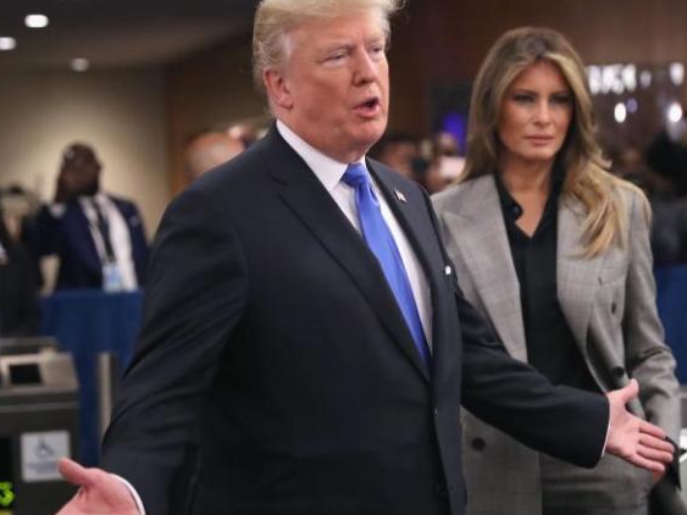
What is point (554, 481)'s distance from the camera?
3031 mm

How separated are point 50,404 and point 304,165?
3414 mm

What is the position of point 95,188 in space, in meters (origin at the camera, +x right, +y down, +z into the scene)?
(-1.18, -0.33, 8.30)

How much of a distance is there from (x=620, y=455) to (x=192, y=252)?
0.83m

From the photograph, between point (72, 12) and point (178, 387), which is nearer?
point (178, 387)

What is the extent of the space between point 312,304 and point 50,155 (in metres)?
16.3

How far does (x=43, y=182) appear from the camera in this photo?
1804cm

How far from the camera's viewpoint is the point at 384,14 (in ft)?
8.03

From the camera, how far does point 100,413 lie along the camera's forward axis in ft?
19.1

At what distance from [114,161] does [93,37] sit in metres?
3.60

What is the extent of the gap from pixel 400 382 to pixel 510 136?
36.4 inches

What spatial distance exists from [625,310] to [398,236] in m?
0.78

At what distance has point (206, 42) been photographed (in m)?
16.0

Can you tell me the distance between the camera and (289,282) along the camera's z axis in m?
2.33

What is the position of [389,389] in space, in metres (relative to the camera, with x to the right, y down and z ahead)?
(0.06, 0.18, 2.36)

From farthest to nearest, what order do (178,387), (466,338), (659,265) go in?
(659,265), (466,338), (178,387)

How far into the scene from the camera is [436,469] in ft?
7.90

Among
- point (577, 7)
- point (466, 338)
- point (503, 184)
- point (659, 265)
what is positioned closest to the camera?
point (466, 338)

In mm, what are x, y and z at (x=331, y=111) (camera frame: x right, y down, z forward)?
(-17, -199, 2381)

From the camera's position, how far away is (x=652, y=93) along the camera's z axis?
40.2ft

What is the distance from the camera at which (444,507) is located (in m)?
2.41

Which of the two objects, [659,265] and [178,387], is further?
[659,265]

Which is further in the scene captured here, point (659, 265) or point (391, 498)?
point (659, 265)
